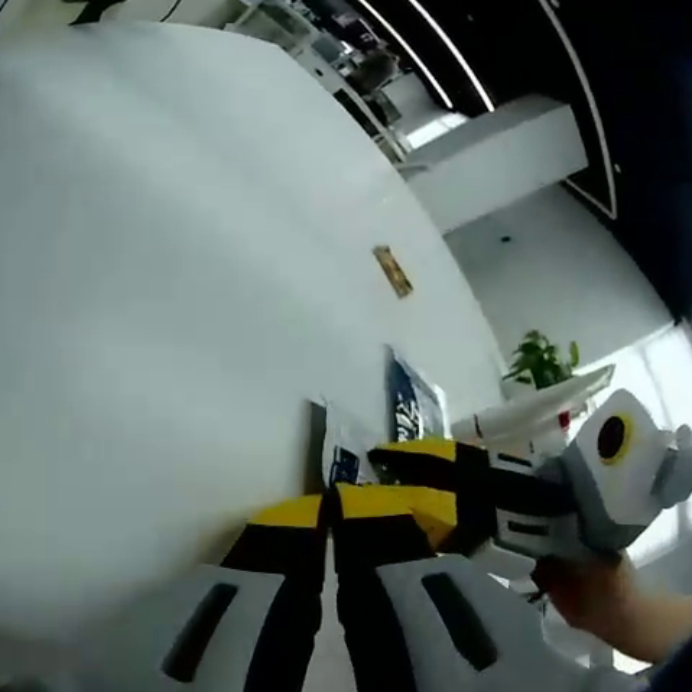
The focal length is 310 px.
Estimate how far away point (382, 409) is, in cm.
19.4
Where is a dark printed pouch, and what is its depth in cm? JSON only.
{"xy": [415, 408], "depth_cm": 22.9}
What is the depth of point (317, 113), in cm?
42.3
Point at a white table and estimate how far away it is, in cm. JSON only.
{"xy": [94, 288], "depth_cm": 8.0}
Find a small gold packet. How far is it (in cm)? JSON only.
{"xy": [393, 269], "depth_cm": 32.6}
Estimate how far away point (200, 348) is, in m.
0.107
